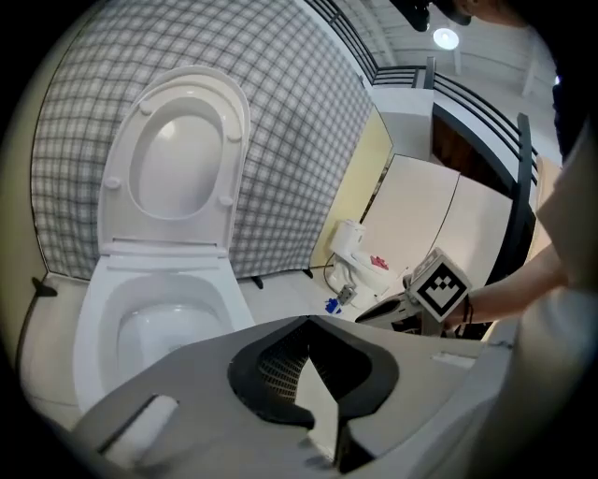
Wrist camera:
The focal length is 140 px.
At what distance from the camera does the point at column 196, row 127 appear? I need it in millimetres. 277 mm
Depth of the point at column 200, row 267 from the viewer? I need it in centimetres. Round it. 33 cm
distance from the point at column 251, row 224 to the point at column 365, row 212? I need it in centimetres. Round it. 152 cm
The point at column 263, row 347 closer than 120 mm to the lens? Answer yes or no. Yes
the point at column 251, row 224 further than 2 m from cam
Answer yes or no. No
